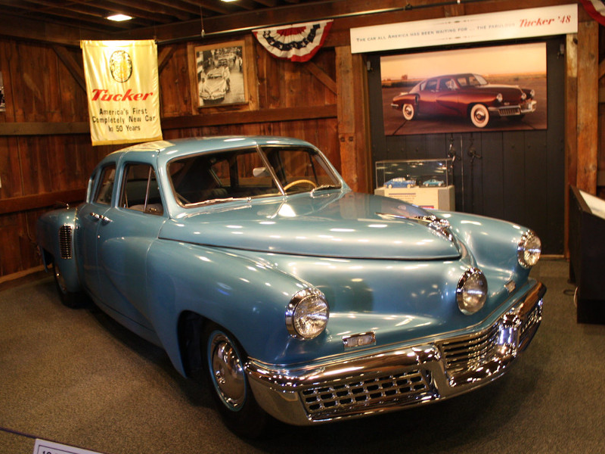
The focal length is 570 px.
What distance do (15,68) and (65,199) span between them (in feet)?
5.34

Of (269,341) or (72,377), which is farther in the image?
(72,377)

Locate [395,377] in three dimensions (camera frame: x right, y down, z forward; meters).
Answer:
(0.39, 0.63, 2.40)

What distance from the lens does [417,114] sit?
21.0ft

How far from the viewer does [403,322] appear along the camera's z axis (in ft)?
8.50

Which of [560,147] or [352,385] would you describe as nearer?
[352,385]

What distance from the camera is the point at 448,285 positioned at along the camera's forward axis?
2636mm

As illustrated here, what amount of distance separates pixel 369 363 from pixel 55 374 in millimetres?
2363

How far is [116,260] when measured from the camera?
3622 millimetres

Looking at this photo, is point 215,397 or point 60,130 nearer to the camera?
point 215,397

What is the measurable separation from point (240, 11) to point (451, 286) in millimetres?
5231

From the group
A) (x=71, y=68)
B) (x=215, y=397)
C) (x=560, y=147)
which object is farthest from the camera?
(x=71, y=68)

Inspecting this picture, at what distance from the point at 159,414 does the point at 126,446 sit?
0.33 m

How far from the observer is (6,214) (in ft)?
21.2

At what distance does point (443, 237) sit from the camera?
9.25ft

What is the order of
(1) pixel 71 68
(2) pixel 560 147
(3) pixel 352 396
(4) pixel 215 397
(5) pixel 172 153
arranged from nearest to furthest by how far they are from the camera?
1. (3) pixel 352 396
2. (4) pixel 215 397
3. (5) pixel 172 153
4. (2) pixel 560 147
5. (1) pixel 71 68

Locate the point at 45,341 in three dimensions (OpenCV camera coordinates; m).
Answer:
(-1.95, 0.87, 4.36)

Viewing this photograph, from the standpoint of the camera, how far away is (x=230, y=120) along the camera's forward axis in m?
7.11

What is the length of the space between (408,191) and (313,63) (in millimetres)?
1970

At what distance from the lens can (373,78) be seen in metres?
6.51

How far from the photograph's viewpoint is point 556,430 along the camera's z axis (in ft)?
8.91

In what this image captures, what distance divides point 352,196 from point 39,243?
3.21 m

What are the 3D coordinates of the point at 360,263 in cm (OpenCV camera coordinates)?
(27, 17, 271)
